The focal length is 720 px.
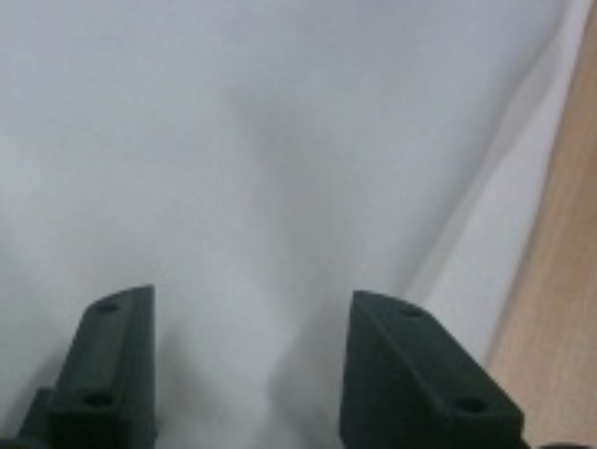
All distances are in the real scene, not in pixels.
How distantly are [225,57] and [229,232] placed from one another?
46 millimetres

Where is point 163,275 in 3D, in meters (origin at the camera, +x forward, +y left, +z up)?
(0.108, 0.021, -0.008)

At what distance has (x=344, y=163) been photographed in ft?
0.432

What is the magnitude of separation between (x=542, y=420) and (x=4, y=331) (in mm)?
90

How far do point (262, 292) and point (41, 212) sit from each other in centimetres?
3.6

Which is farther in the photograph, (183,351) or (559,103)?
(559,103)

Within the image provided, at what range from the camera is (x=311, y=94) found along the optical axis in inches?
5.66

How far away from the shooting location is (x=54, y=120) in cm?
12.2

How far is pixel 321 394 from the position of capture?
0.100 m

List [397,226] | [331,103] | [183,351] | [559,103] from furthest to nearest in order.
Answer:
[559,103] → [331,103] → [397,226] → [183,351]

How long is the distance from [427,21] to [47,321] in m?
0.115

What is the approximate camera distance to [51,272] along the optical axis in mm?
101

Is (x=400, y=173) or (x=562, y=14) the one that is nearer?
(x=400, y=173)

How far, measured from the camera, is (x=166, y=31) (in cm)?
14.7

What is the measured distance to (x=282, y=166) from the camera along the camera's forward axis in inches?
5.03

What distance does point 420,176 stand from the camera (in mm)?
133

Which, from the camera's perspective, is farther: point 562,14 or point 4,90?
point 562,14

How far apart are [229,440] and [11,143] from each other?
2.42 inches

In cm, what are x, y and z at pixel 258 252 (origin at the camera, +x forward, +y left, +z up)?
(11.4, 0.7, -0.5)

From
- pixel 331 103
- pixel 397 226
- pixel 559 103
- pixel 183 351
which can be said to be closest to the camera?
pixel 183 351

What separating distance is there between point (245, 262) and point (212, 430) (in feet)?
0.093

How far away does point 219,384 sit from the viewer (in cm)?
9.8

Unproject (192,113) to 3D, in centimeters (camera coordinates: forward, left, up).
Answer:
(13.2, 2.0, 2.0)
